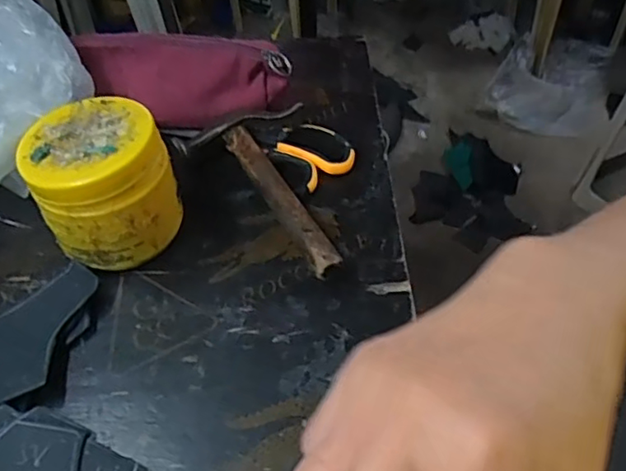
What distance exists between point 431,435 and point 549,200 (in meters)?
1.416

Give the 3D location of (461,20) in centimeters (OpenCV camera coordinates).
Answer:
(47.0, -67.9, 192.8)

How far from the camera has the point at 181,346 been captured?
0.409 m

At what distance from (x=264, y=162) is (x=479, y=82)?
140.1 cm

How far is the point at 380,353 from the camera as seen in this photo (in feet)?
0.681

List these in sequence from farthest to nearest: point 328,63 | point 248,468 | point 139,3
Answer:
point 139,3, point 328,63, point 248,468

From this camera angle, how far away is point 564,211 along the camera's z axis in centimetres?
146.7

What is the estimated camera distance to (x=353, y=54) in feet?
2.037

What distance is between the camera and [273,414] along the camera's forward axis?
1.232 ft

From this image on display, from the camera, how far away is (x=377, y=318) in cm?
41.9

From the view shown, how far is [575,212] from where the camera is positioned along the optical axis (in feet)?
4.800

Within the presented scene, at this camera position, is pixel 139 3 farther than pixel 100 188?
Yes

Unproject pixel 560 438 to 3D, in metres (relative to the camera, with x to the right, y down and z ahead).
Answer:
(0.071, 0.059, 0.177)

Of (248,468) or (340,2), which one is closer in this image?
(248,468)

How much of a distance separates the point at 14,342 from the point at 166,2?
1.628 m

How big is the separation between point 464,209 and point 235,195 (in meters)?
1.084

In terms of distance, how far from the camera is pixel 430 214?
4.837ft

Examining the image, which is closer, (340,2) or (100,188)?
(100,188)

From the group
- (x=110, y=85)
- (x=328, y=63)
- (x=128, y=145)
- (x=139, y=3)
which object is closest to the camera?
(x=128, y=145)

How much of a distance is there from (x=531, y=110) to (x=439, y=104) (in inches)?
9.96

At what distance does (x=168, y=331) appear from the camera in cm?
41.8

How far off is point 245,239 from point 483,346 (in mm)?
296

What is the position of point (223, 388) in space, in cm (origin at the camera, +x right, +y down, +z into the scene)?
(-5.7, 9.8, 38.8)
